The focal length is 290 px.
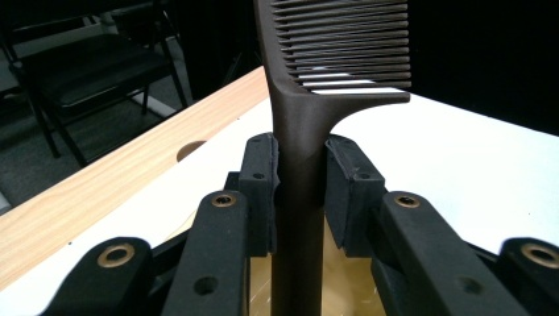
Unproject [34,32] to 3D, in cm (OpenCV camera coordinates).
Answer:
(-101.1, -52.2, 117.4)

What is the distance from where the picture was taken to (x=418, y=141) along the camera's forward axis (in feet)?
1.064

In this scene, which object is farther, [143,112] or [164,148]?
[143,112]

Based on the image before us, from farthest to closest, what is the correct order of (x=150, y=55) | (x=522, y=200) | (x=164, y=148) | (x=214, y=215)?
1. (x=150, y=55)
2. (x=164, y=148)
3. (x=522, y=200)
4. (x=214, y=215)

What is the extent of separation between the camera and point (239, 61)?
4.405ft

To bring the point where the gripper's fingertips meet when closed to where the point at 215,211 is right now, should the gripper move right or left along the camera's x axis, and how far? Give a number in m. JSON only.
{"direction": "left", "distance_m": 0.025}

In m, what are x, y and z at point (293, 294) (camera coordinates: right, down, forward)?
(0.005, 0.051, 0.106)

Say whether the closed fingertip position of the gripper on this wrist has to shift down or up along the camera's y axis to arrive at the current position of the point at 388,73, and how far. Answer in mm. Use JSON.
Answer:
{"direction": "up", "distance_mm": 31}

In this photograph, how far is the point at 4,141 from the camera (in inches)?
51.56

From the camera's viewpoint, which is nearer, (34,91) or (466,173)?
(466,173)

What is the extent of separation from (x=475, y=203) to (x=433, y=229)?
9.66 inches

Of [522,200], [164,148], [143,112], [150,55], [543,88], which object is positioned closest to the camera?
[522,200]

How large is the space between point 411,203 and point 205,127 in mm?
330

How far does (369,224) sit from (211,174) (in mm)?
218

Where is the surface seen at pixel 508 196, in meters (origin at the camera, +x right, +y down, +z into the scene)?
(0.215, 0.036, 0.267)

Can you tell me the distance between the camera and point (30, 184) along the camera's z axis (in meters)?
1.131

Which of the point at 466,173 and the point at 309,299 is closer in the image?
the point at 309,299

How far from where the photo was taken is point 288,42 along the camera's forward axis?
0.338ft

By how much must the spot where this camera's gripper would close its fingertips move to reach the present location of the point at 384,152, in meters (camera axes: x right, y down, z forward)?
(0.103, -0.009, 0.198)

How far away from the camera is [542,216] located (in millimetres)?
251

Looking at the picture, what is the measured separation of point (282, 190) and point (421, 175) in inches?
9.06

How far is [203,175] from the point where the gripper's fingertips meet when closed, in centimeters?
18.6

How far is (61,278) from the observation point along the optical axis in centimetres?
20.0

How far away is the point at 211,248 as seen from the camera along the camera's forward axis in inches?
2.29

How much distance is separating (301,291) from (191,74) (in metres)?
1.458

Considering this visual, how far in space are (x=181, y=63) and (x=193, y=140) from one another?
1684 mm

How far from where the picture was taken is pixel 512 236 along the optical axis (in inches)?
9.42
